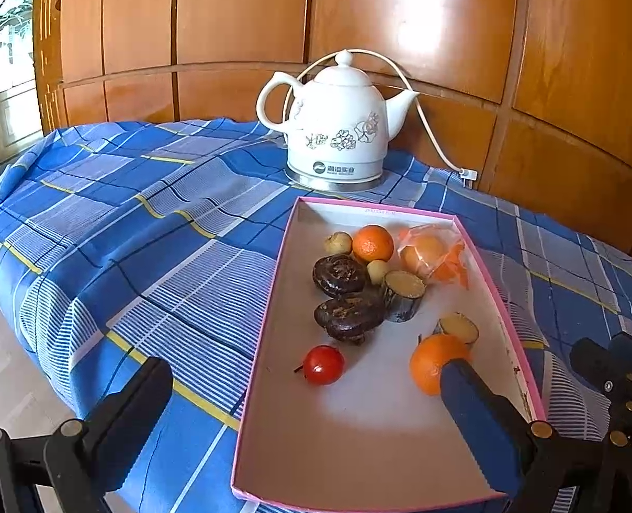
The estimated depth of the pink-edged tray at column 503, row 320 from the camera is 227 mm.
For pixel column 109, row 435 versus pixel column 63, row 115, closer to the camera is pixel column 109, row 435.
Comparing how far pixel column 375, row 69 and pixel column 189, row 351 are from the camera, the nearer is pixel column 189, row 351.
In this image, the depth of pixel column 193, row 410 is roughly 178 mm.
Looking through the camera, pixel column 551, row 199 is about 485 mm away.
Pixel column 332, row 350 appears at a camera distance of 199 mm.
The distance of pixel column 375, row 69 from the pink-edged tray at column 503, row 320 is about 489 mm.
